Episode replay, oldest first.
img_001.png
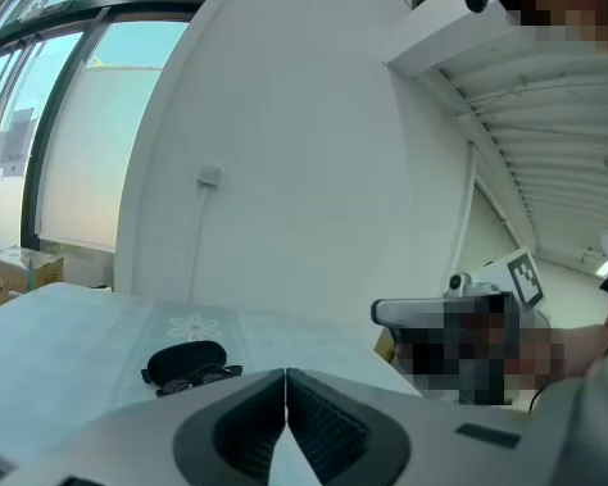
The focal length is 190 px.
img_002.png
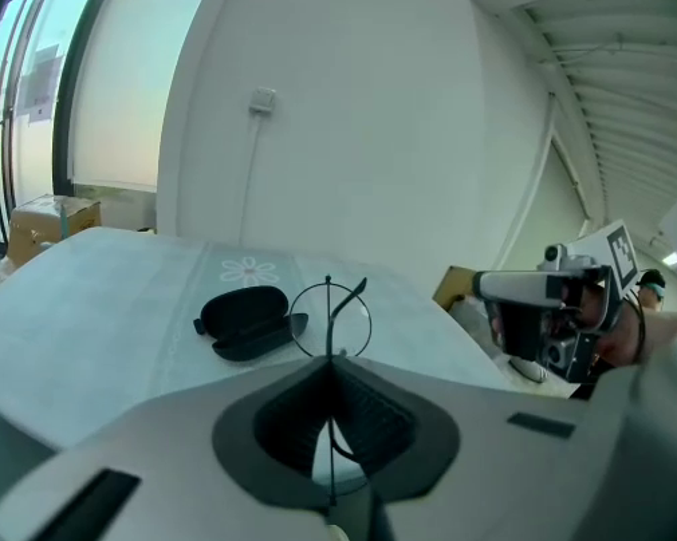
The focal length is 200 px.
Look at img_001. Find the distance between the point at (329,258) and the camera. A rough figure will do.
108 cm.
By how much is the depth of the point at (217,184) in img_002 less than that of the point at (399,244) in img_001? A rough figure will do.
59 cm.
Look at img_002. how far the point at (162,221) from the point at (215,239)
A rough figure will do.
25 cm.
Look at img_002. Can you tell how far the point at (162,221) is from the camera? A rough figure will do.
68 cm.
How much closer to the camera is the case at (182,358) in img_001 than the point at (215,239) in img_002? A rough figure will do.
51 cm.
